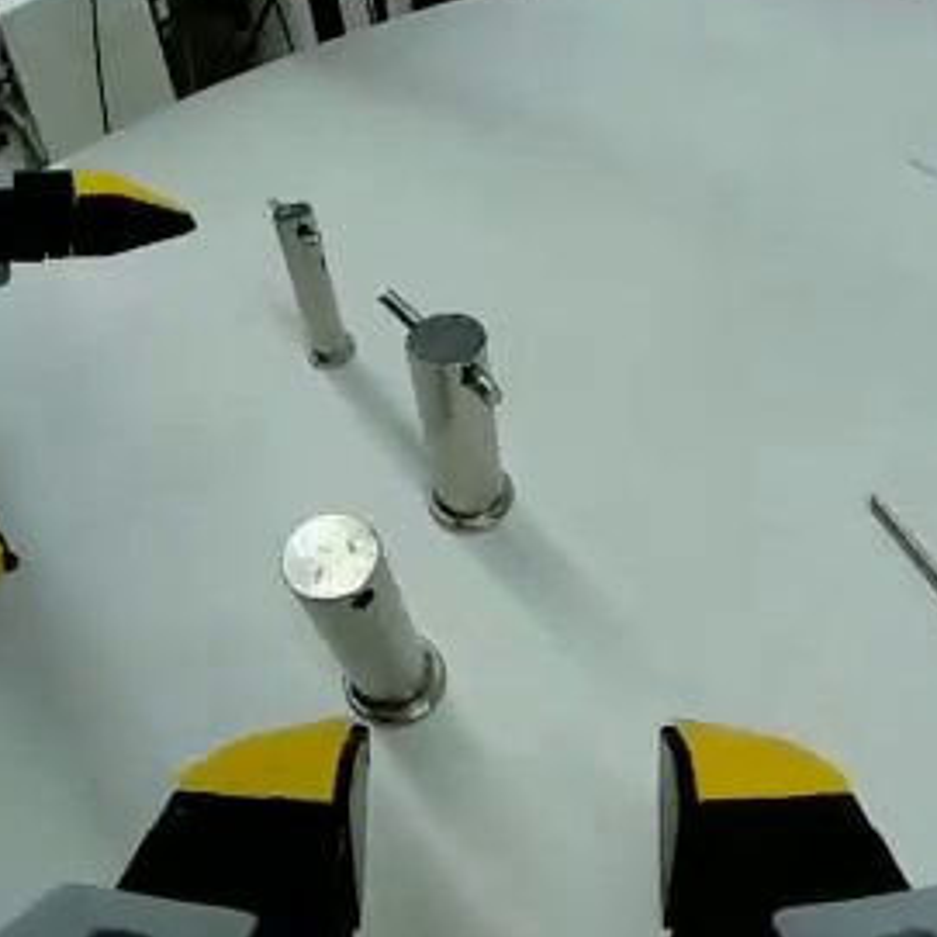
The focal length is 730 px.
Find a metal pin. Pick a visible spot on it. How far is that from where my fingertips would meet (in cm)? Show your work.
Where the fingertips would meet: at (494, 740), depth ≈ 12.5 cm
Metal pin: at (340, 579), depth ≈ 13.1 cm
Forward = object depth − fingertip depth = 13.1 − 12.5 = 0.6 cm
Right of the fingertips ≈ -2.8 cm
Down from the fingertips ≈ -3.0 cm
Total distance = √(forward² + right² + down²) = √(0.6² + (-2.8)² + (-3.0)²) = 4.1 cm
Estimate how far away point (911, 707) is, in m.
0.155
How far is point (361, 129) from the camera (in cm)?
41.9
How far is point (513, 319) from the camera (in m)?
0.276
